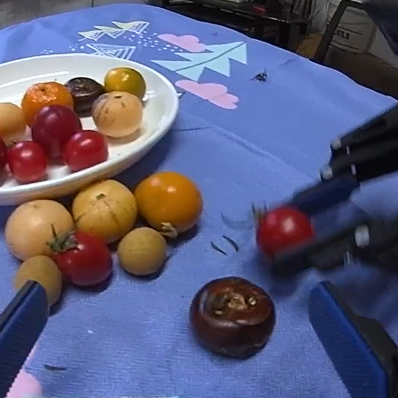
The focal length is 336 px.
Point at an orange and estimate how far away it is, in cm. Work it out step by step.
Pixel: (168, 201)
Edges: (154, 174), (185, 232)
Size in the image = sqrt((185 - 154)**2 + (232 - 174)**2) = 66 px
Actual size ~ 4.0 cm
Distance from the camera = focal length * actual size / size in the image = 336 * 4.0 / 66 = 20.4 cm
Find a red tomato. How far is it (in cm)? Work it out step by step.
Pixel: (83, 258)
Edges: (69, 234), (100, 284)
Size in the image = sqrt((100 - 69)**2 + (284 - 234)**2) = 59 px
Actual size ~ 3.1 cm
Distance from the camera = focal length * actual size / size in the image = 336 * 3.1 / 59 = 17.7 cm
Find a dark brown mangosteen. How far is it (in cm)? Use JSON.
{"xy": [232, 324], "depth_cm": 14.2}
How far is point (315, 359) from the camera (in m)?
0.143
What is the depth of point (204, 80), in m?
0.404
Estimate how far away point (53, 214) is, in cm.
17.9
